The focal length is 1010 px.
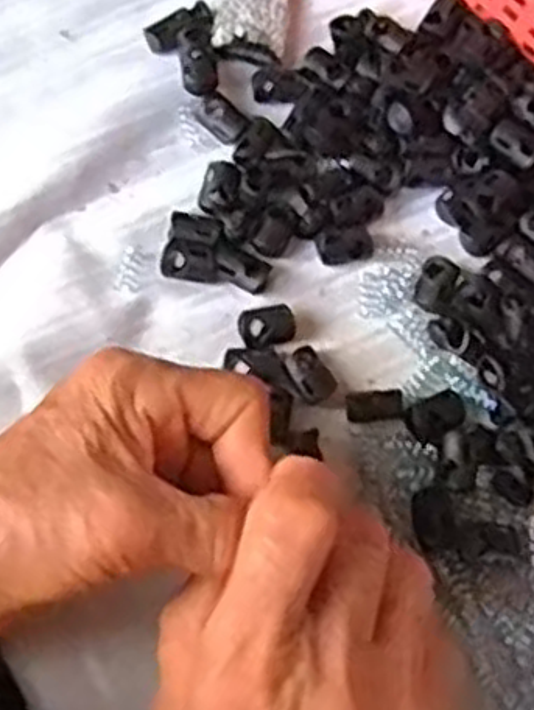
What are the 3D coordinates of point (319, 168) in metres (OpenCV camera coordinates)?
(0.020, -0.070, 0.378)

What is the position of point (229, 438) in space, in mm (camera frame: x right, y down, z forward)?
(-11, 24, 301)

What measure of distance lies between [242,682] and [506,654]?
13.3 centimetres

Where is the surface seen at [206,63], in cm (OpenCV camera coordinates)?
(-2.3, -11.2, 37.9)

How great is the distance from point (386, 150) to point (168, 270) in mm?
94

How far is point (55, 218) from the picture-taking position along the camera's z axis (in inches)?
14.61

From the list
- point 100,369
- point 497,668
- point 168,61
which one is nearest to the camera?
point 100,369

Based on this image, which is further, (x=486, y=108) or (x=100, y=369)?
(x=486, y=108)

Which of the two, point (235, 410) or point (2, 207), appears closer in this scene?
point (235, 410)

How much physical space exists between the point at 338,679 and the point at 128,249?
17.9 cm

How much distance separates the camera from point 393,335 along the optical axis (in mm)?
375

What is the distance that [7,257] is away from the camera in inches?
14.48

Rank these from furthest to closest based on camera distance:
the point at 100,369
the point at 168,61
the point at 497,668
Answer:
1. the point at 168,61
2. the point at 497,668
3. the point at 100,369

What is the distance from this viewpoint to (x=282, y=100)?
0.38 meters

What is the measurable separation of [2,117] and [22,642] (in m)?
0.19

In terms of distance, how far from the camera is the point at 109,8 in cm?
39.3

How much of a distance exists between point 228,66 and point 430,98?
0.08 meters

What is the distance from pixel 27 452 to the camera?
274 mm

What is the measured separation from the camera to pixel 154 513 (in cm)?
26.6

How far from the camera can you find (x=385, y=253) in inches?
14.95

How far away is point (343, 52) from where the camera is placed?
0.39 m

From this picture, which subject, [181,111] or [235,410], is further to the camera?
[181,111]

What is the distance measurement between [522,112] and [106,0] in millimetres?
169
